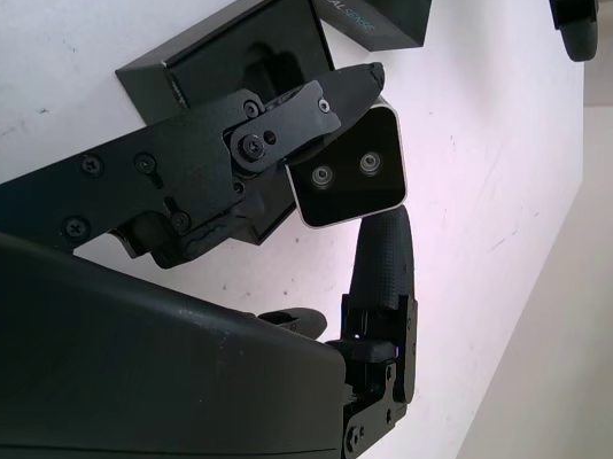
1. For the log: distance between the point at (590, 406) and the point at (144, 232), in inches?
About 36.7 inches
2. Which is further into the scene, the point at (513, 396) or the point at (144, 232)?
The point at (513, 396)
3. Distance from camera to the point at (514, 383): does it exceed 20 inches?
Yes
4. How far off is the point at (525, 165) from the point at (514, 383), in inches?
About 19.2 inches
